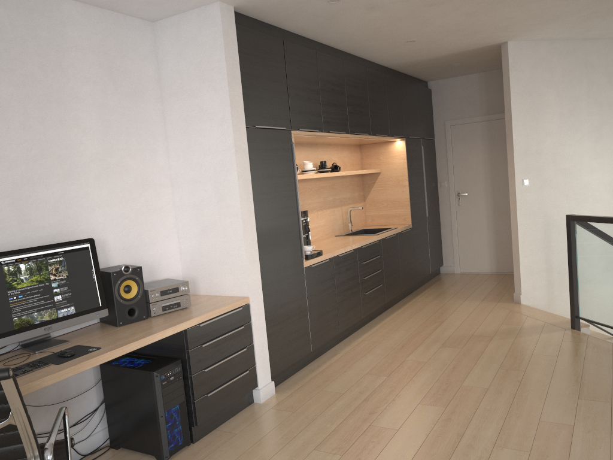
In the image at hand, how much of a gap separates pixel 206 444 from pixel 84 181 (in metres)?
1.74

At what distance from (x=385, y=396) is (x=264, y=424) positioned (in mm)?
846

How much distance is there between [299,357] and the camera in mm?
4151

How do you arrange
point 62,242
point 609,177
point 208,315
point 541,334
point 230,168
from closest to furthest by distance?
point 62,242 → point 208,315 → point 230,168 → point 541,334 → point 609,177

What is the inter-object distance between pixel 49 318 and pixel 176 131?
156cm

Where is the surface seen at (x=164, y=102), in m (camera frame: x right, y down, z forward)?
(-1.01, -0.90, 3.78)

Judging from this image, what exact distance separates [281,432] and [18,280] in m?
1.71

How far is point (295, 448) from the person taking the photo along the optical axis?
9.87ft

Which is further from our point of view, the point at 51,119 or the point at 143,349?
the point at 143,349

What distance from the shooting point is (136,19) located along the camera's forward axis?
11.8ft

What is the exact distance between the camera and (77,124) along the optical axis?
3.19m

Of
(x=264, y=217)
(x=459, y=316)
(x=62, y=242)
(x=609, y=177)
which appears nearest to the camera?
(x=62, y=242)

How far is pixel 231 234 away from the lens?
11.9 feet

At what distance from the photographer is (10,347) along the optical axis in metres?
2.80

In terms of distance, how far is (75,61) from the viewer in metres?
3.19

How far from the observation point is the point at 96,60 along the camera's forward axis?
332cm

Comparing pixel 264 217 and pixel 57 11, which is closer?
pixel 57 11

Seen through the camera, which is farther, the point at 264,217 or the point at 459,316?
the point at 459,316

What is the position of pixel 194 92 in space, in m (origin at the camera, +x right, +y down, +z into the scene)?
(-0.77, -0.94, 3.63)

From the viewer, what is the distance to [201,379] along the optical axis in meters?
3.18

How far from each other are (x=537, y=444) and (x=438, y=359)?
1.40m

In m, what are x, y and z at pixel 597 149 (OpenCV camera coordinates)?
(3.12, -0.86, 5.70)

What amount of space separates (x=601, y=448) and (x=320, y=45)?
367cm
